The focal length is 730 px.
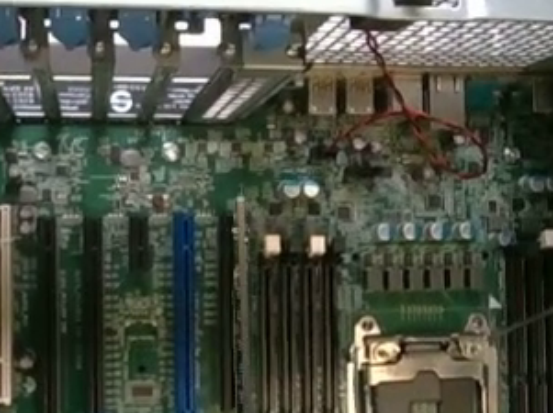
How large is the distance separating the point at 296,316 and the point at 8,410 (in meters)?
0.138

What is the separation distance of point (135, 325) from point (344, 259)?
0.103m

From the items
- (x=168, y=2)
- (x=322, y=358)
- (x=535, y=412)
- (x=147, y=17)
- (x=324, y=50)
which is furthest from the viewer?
(x=535, y=412)

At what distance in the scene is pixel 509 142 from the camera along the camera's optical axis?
1.234ft

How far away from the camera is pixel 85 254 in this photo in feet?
1.037

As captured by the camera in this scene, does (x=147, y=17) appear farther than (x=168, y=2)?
Yes

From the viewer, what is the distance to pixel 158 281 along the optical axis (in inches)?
12.96

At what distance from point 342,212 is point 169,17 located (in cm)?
15.7

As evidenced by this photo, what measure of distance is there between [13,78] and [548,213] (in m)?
0.270

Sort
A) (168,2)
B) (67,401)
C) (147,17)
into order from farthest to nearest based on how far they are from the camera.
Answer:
(67,401), (147,17), (168,2)

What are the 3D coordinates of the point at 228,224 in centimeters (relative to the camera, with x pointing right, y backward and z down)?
(-2.3, -33.7, 0.9)

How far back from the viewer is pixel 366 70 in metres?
0.327

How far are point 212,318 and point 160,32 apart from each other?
15.4 cm

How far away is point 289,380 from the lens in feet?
1.112

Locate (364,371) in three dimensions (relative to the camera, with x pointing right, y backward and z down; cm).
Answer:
(4.1, -34.7, 7.8)

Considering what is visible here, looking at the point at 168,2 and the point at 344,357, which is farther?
the point at 344,357

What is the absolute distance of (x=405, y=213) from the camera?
36.0 centimetres

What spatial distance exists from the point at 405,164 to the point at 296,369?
112 millimetres

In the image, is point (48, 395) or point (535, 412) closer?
point (48, 395)

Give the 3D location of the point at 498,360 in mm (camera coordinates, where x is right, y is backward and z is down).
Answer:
(108, -368, 76)

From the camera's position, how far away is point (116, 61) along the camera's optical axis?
0.226 metres

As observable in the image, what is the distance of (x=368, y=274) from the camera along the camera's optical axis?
34.8 centimetres

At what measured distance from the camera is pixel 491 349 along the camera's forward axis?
1.203 feet
